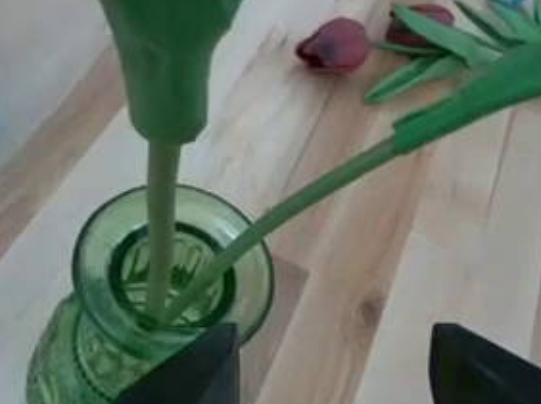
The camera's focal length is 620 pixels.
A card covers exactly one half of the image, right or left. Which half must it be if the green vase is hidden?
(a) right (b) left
b
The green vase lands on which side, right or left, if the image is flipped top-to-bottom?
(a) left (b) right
a
